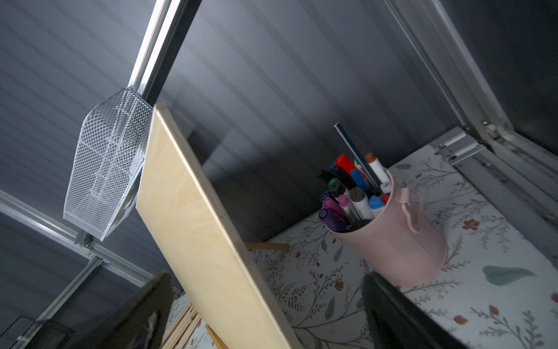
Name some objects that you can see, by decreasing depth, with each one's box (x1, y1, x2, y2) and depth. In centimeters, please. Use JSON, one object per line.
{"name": "marker pen", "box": [335, 154, 356, 174], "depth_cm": 23.5}
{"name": "marker pen", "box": [323, 197, 346, 219], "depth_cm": 21.8}
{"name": "marker pen", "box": [319, 209, 346, 233], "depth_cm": 21.5}
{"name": "marker pen", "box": [350, 168, 373, 196], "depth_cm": 20.9}
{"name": "marker pen", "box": [329, 180, 350, 199], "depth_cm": 20.8}
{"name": "marker pen", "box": [365, 153, 392, 194], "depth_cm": 20.8}
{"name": "pink cup", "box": [333, 171, 447, 287], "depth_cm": 20.1}
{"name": "marker pen", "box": [338, 195, 358, 225], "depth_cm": 20.0}
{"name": "marker pen", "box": [350, 187, 374, 220], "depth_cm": 19.2}
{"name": "marker pen", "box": [369, 196, 385, 218], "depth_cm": 18.9}

